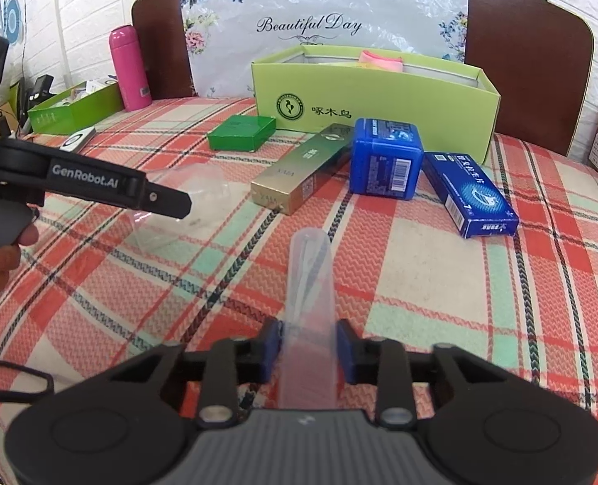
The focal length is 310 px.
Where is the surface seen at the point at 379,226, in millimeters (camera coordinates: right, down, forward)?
(61, -12, 230)

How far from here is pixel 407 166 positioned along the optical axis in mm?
229

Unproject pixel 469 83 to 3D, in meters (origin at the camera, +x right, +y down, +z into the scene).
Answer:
(0.240, -0.228, 0.348)

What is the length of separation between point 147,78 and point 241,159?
1.515ft

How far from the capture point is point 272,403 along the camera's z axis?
13.0 cm

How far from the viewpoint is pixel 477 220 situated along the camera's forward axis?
0.682 feet

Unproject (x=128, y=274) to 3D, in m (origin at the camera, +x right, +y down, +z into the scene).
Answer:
(-0.126, 0.023, 0.203)

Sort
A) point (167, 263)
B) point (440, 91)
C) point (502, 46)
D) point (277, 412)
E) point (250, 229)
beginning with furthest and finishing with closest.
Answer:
point (502, 46)
point (440, 91)
point (250, 229)
point (167, 263)
point (277, 412)

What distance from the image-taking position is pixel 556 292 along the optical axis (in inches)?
6.72

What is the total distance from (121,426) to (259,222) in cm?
19.9

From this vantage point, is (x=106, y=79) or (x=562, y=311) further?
(x=106, y=79)

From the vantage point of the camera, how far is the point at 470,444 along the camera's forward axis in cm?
4.1

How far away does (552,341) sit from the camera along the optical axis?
143mm

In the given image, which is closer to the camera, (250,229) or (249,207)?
(250,229)

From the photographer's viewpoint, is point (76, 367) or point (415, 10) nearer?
point (76, 367)

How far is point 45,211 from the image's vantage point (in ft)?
0.916

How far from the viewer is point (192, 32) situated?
44.8cm

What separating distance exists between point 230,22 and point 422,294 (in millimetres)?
513

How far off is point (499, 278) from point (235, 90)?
52.0cm

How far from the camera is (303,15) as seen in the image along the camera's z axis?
381 mm

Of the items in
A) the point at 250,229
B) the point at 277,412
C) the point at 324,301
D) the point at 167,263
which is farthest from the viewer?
the point at 250,229

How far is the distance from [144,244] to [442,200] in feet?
0.834

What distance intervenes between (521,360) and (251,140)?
0.313 m
